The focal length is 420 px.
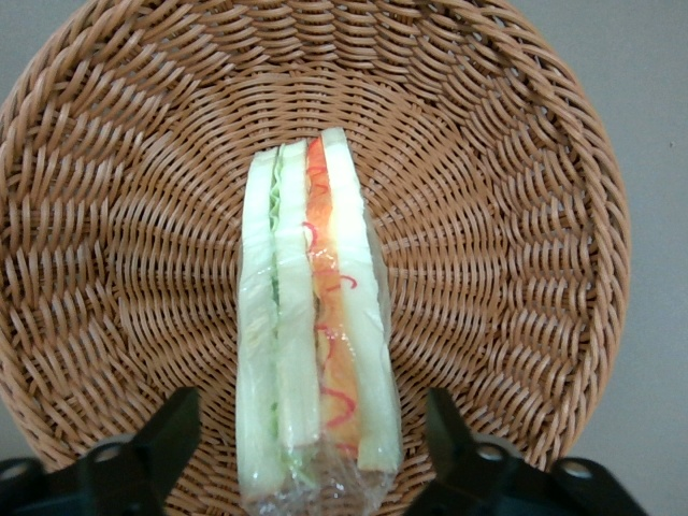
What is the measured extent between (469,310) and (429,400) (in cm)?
9.7

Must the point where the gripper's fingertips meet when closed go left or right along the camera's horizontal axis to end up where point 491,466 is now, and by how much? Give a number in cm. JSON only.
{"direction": "right", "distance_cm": 4.7}

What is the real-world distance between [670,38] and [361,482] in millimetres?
278

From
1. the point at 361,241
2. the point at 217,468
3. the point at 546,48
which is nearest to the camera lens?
the point at 361,241

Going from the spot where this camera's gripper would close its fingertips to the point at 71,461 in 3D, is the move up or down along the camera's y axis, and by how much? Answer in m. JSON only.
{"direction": "down", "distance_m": 0.041}

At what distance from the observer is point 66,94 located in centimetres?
18.2

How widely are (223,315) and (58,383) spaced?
8.3 centimetres

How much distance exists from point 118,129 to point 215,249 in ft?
0.248

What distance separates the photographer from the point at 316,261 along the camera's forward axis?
0.477 ft

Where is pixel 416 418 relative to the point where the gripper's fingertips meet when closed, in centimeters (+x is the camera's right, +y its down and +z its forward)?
(5.2, 3.6, 7.3)

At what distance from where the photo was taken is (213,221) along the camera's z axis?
0.223 metres

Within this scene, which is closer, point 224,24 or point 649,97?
point 224,24

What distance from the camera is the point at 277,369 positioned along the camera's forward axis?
0.127 m

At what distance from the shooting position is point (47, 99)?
0.180m

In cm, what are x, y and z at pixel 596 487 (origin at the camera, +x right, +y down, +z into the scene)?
(5.5, 5.0, 9.2)

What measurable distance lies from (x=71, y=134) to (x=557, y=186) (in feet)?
0.744

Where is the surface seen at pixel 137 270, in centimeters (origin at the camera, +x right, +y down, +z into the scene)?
(-11.4, 0.4, 22.5)

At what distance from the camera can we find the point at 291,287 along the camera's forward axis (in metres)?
0.141

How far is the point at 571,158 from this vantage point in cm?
18.1

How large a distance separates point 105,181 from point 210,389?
12.4 centimetres

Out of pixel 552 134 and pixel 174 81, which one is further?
pixel 174 81

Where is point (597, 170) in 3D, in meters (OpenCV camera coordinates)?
(0.106, -0.040, 0.176)

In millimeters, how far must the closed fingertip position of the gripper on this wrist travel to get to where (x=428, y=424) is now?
45

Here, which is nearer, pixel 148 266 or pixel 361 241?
pixel 361 241

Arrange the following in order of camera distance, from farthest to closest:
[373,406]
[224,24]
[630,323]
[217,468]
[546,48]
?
[630,323], [217,468], [224,24], [546,48], [373,406]

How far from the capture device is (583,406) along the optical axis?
18.9cm

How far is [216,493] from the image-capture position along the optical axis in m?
0.217
